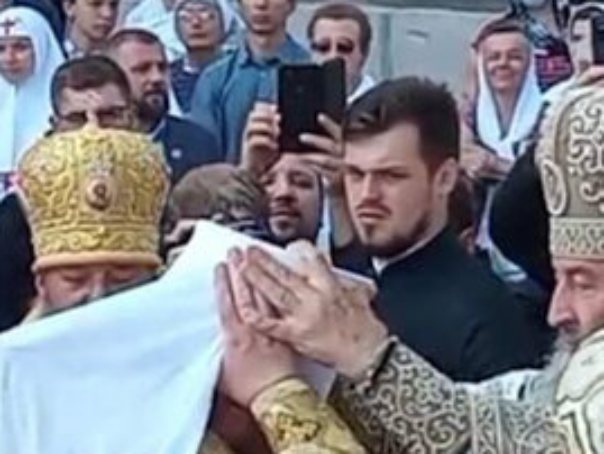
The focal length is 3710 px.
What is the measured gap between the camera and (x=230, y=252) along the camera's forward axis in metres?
4.26

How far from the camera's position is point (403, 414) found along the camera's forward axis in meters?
4.18

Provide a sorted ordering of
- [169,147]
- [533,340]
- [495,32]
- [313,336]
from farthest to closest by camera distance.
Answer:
[495,32] > [169,147] > [533,340] > [313,336]

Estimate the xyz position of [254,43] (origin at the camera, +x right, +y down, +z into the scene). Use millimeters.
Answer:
(-136, -527, 10696)

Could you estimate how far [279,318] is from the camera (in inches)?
165

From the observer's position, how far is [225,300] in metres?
4.23

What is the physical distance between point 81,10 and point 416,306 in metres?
6.13

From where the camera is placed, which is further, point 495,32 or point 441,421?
point 495,32

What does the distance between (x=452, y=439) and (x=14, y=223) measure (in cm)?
331

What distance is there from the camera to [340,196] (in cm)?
658

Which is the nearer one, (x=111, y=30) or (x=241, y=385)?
(x=241, y=385)

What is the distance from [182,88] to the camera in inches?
423

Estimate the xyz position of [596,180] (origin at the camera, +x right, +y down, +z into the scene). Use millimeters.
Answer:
(354, -55, 4463)

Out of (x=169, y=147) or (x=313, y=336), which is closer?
(x=313, y=336)

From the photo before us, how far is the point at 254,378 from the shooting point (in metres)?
4.24

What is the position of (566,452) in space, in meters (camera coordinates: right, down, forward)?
(0.26, 0.22, 3.68)

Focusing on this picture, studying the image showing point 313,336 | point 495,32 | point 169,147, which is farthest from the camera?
point 495,32

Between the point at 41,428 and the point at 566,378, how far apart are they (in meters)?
0.83

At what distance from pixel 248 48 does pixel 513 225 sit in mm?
4888

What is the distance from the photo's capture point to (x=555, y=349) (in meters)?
4.88

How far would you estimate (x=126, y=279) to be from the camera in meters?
4.99

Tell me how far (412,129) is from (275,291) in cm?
144

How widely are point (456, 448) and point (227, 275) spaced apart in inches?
12.8
